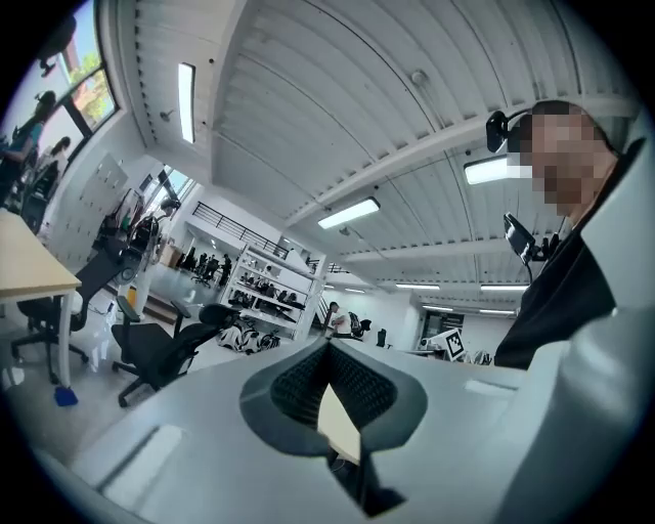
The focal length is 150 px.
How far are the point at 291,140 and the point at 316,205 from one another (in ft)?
3.507

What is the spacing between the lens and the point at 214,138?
5.128 feet

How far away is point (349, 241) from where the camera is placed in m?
3.644

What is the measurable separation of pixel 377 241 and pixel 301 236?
1927 mm

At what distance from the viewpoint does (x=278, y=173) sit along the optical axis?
2.173m

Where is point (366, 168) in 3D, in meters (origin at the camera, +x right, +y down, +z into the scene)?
(0.485, -1.099, 1.652)

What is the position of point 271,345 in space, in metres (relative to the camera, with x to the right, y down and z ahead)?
(-0.985, 1.546, 2.485)

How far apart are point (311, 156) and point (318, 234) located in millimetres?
2252

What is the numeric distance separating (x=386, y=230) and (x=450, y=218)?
1146mm

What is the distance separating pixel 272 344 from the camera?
250.3 cm

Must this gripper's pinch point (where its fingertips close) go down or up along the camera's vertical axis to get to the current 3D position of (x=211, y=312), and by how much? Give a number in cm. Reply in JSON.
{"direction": "down", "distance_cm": 24.7}

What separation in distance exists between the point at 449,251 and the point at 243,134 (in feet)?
12.174

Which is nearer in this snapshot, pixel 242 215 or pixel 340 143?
pixel 340 143

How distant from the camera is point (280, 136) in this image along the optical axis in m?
1.567

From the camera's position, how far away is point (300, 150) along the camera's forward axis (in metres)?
1.717

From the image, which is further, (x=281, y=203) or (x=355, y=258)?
(x=355, y=258)

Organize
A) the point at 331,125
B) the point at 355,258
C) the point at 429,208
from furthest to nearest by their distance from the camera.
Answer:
the point at 355,258, the point at 429,208, the point at 331,125

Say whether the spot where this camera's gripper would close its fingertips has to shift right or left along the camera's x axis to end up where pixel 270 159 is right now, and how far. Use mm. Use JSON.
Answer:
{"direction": "left", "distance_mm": 832}

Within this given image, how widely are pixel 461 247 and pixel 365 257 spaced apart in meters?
2.171

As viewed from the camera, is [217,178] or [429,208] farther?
[217,178]

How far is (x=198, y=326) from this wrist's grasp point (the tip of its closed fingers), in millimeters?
950

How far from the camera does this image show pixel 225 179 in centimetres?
272.0

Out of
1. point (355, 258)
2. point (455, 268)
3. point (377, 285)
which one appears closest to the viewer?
point (455, 268)

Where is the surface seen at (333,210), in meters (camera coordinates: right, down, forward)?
(0.123, -0.909, 2.729)

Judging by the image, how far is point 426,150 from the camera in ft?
3.483

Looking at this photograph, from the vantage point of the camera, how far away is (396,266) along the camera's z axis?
4.004m

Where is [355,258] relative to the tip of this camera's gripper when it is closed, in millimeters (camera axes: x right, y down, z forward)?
(791, -96, 4039)
